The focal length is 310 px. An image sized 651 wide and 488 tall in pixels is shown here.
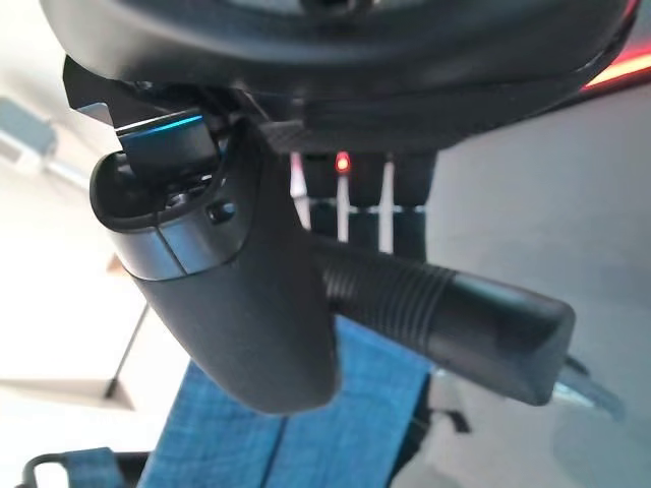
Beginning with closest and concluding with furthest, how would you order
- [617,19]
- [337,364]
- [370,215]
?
[617,19]
[337,364]
[370,215]

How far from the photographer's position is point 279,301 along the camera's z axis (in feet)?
0.238

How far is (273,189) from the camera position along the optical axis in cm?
6.9

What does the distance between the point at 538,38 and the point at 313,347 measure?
0.079 m

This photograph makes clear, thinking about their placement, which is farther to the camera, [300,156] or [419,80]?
[300,156]

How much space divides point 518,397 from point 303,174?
10.3cm

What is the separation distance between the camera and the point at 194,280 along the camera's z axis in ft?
0.209

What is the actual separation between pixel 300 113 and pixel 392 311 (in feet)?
0.203

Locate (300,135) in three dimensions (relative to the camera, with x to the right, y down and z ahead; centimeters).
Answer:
(-0.6, -2.7, 7.0)

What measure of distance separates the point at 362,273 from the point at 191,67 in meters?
0.074

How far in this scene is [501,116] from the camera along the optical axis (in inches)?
2.41

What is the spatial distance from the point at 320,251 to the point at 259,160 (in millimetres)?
55

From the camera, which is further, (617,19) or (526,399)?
(526,399)

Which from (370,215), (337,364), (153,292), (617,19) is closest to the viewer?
(617,19)

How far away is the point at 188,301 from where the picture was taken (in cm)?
6.7

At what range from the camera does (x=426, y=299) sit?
0.295 ft

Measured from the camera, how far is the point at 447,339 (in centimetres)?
8.6

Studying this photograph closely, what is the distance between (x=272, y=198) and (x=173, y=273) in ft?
0.085

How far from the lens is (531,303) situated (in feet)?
0.268

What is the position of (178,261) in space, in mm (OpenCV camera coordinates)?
(-29, 1, 61)

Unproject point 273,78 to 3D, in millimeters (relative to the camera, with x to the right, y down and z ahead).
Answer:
(-8, -28, 49)

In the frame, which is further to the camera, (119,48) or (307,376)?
(307,376)

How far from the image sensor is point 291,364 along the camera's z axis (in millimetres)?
83
